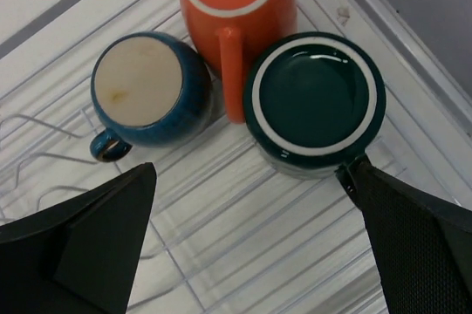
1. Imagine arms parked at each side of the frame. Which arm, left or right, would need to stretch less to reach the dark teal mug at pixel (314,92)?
right
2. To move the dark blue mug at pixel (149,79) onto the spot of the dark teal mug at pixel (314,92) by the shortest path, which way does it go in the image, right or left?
right
